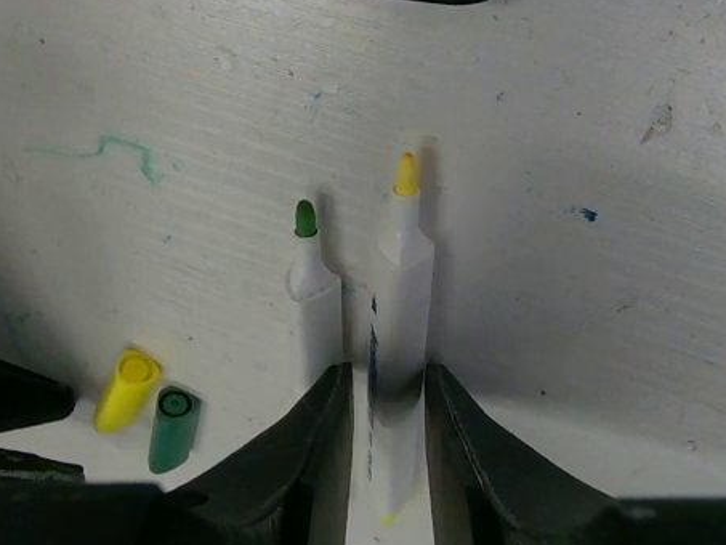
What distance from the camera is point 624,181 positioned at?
0.11 metres

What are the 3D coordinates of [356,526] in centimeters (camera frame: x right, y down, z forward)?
(-0.2, 7.9, 19.8)

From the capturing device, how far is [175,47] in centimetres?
12.0

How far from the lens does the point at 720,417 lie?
0.13 metres

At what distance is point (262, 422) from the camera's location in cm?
18.3

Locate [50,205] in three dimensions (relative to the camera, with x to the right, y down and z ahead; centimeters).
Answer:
(-7.7, -1.6, 15.8)

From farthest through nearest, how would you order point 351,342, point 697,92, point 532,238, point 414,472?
1. point 414,472
2. point 351,342
3. point 532,238
4. point 697,92

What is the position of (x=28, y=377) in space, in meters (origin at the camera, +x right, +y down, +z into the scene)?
(-0.101, 0.032, 0.195)

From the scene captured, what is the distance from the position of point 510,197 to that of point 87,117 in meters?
0.09

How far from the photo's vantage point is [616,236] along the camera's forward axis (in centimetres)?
11.3

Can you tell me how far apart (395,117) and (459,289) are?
0.04 m

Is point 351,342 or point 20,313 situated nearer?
point 351,342

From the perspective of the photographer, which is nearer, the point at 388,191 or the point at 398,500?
the point at 388,191

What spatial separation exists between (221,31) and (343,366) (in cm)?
7.5

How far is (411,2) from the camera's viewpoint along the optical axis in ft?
0.33

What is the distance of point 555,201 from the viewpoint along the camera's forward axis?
4.44 inches

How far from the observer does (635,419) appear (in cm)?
13.7

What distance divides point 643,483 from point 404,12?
11.9cm

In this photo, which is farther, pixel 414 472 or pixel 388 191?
pixel 414 472

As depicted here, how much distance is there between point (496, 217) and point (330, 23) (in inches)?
1.81

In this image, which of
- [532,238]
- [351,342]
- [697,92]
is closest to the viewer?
[697,92]

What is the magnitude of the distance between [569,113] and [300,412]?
0.07 metres

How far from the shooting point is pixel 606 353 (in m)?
0.13
